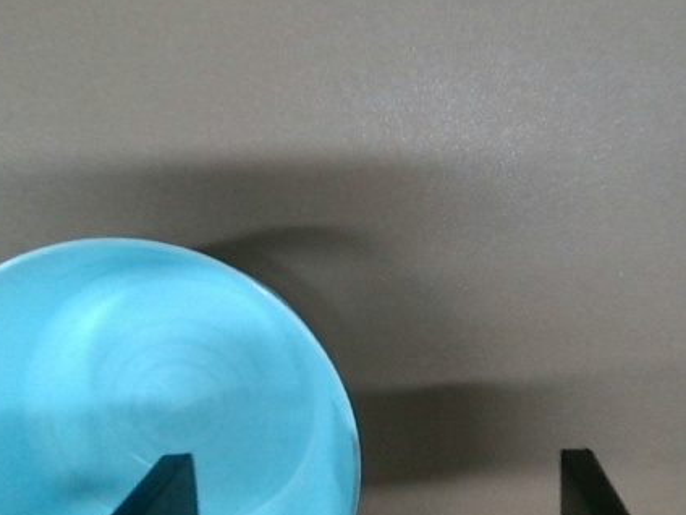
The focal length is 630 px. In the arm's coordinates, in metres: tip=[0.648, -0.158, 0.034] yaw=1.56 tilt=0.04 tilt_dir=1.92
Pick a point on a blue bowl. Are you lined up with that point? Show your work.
Blue bowl: at (91, 358)
Going straight down, the gripper lands at: (382, 407)
Gap right in the image ≈ -0.094 m
Gap up in the image ≈ 0.019 m
Image right, in the arm's axes = (cos(yaw), sin(yaw)) = (cos(1.56), sin(1.56)) = (0.011, 1.000)
Image up, in the arm's axes = (-sin(yaw), cos(yaw)) = (-1.000, 0.011)
Move = gap right * image right + gap up * image up = -0.094 * (0.011, 1.000) + 0.019 * (-1.000, 0.011) = (-0.020, -0.094) m
New position = tip + move = (0.648, -0.158) + (-0.020, -0.094) = (0.628, -0.252) m
Distance to move = sqrt((-0.020)^2 + (-0.094)^2) = 0.096 m
Lined up (within 0.02 m)? 0.096 >= 0.02, so no
